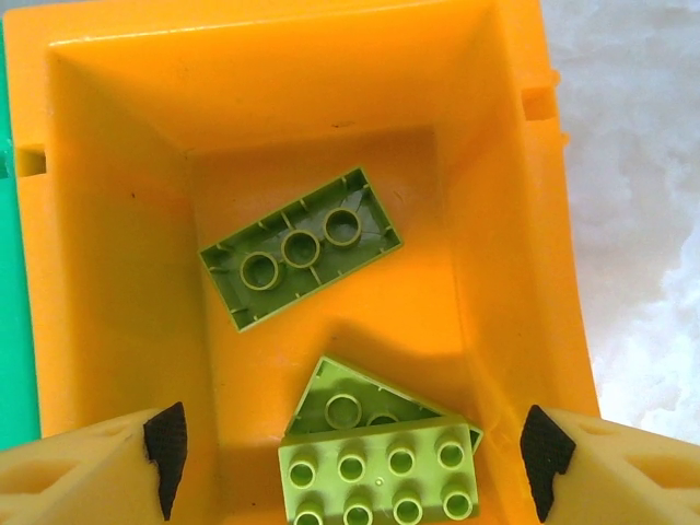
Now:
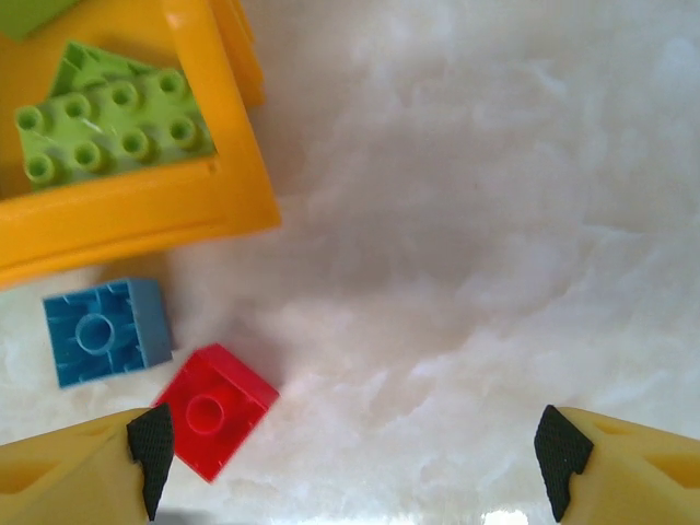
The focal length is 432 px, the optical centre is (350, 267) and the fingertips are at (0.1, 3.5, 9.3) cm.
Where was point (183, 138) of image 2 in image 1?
[459, 515]
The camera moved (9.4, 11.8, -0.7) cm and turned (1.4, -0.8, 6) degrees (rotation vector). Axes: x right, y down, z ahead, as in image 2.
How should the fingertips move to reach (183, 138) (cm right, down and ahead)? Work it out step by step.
In image 1: (459, 515)
Lens distortion: small
With the camera's turn undone = (459, 515) rotated by (-1.4, 0.8, -6) degrees = (493, 517)
Parallax in y = 517 - 138 = 379 px
Pixels from centre = 517 - 267 = 250 px
Depth = (focal length * move down - pixels from centre * move ahead) / parallax = (432 * 11.8 - 250 * (-0.7)) / 379 = (5097.6 - (-175)) / 379 = 5272.6 / 379 = 13.9 cm
Right of the camera = (x - centre x) * depth / focal length = (183 - 350) * 13.9 / 432 = -5.4 cm
Down from the camera = (y - centre y) * depth / focal length = (138 - 267) * 13.9 / 432 = -4.2 cm
Offset = (right, down, depth) - fingertips = (-5.4, -4.2, 13.9) - (0.1, 3.5, 9.3) = (-5.5, -7.7, 4.6) cm
If I closed now, would that point be between the fingertips? no
